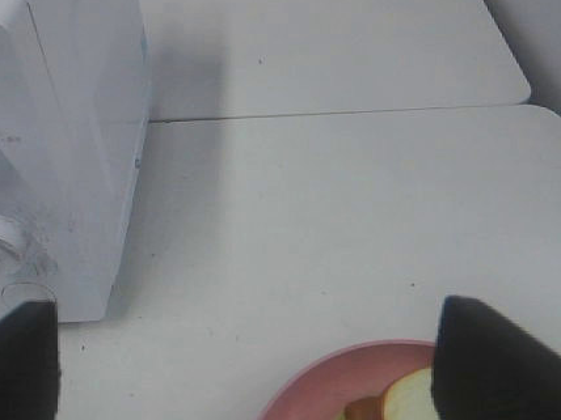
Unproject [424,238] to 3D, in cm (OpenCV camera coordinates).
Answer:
(11.4, 2.3, 53.1)

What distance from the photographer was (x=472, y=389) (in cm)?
10.8

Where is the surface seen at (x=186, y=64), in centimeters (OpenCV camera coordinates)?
(-10.4, -16.1, 71.3)

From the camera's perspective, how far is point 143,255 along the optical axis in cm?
52.3

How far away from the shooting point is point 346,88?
2.215ft

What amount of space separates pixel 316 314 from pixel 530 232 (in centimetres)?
18.9

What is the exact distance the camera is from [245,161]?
600 mm

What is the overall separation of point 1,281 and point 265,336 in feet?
0.597

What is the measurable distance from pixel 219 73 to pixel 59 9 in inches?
13.33

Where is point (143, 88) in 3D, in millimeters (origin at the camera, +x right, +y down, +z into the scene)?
(-130, -115, 609)

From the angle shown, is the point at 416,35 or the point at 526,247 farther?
the point at 416,35

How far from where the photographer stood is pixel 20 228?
0.385 m

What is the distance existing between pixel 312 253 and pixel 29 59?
274mm

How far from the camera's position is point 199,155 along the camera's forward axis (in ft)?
1.995

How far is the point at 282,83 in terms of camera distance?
2.243 ft

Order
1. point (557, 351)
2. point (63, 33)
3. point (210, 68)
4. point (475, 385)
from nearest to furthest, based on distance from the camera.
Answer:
1. point (475, 385)
2. point (63, 33)
3. point (557, 351)
4. point (210, 68)

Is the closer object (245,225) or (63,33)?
(63,33)

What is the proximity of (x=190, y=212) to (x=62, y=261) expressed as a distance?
15.9 cm

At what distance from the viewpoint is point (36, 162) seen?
0.354 m

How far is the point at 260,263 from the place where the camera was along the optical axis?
516 millimetres

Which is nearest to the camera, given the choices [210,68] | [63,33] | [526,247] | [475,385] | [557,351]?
[475,385]

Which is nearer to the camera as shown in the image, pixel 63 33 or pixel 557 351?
pixel 63 33

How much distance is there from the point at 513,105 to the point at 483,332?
59.1 cm
